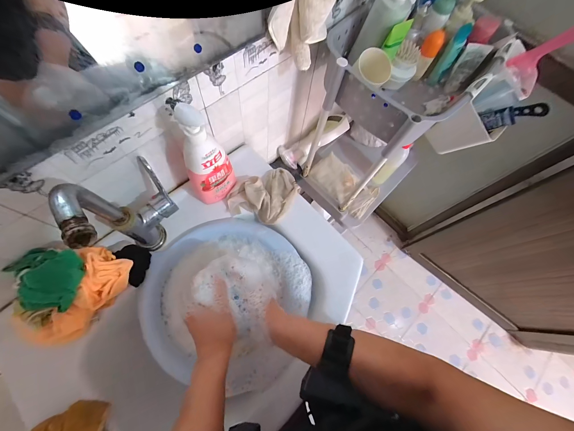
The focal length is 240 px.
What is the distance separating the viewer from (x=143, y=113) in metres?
0.347

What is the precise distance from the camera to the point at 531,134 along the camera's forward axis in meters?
0.710

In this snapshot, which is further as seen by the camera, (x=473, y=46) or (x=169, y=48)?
(x=473, y=46)

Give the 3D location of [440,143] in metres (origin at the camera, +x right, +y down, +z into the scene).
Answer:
(0.348, -0.164, 0.549)

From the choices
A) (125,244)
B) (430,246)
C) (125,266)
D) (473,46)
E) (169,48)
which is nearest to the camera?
(169,48)

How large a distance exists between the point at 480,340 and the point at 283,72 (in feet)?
5.102

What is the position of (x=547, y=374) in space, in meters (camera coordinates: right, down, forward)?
(1.286, 0.784, 1.193)

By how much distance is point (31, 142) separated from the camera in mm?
276

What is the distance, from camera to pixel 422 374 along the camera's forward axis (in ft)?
0.906

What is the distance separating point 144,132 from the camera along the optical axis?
37.1 centimetres

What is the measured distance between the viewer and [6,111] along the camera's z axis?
11.67 inches

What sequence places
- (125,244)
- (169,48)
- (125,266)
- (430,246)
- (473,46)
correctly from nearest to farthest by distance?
(169,48) → (125,266) → (125,244) → (473,46) → (430,246)

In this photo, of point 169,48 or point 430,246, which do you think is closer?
point 169,48

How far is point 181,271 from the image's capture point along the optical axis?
478 mm

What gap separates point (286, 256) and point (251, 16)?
0.397m

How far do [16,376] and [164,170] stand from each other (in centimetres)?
39.5

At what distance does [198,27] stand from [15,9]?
1.993 feet

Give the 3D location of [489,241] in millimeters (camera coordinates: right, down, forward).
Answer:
(876, 115, 1047)

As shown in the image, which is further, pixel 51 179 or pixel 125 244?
pixel 125 244

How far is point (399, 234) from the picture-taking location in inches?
55.98

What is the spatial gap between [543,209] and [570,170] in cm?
22.7

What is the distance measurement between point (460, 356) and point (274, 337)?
1.271 meters

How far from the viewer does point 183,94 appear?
0.372 metres
